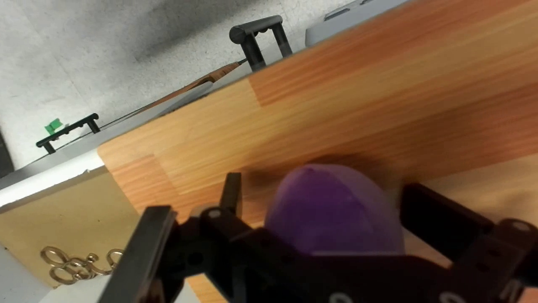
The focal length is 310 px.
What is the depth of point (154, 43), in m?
0.767
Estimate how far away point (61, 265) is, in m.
0.400
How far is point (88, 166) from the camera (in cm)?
21.1
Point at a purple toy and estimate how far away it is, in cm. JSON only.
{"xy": [332, 205], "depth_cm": 12.3}
